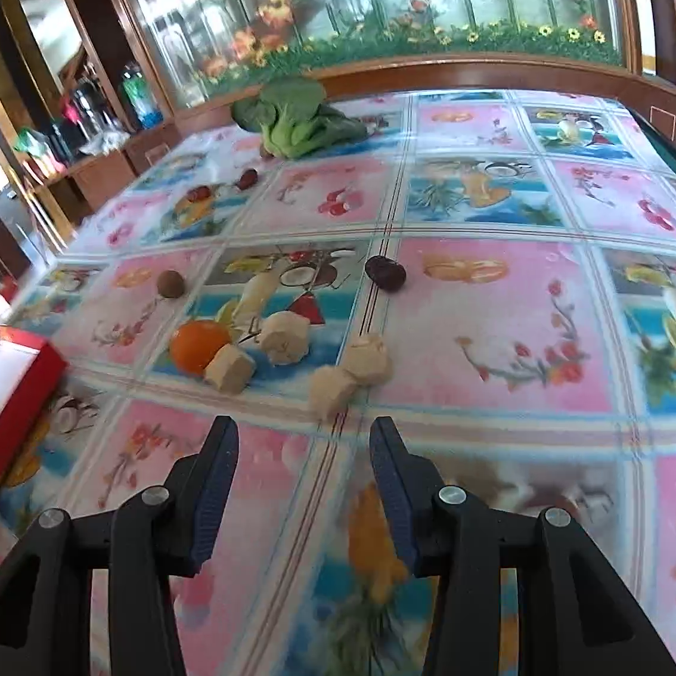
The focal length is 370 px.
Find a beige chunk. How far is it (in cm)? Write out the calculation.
Location: (229, 369)
Edge pixels: (216, 389), (244, 352)
Apparent size = √((244 − 216)² + (389 − 352)²) = 46 px
Real size ≈ 2.4 cm
Depth = focal length × real size ÷ apparent size = 370 × 2.4 ÷ 46 = 19.3 cm
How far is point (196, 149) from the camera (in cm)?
56.6
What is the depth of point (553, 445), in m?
0.124
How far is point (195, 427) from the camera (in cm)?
18.5
